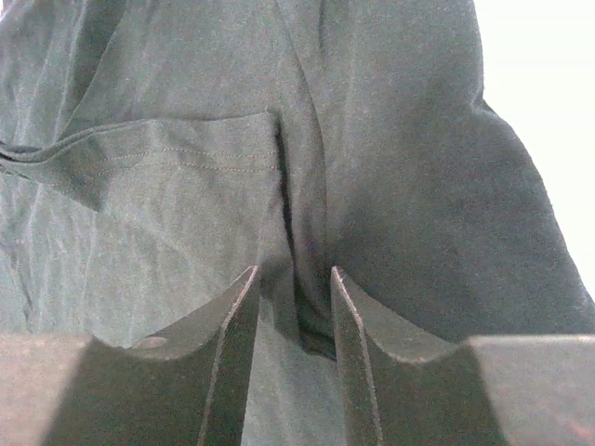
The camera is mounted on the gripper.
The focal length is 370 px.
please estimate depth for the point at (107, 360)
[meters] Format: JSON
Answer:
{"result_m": 0.04}
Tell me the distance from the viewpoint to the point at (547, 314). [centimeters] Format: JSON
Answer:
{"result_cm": 12}
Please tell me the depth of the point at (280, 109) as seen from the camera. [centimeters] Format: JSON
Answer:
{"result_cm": 16}
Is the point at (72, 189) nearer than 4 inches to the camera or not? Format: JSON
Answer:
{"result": false}
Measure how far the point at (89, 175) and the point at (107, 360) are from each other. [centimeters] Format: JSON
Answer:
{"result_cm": 19}
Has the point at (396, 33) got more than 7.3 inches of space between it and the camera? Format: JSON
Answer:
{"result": false}
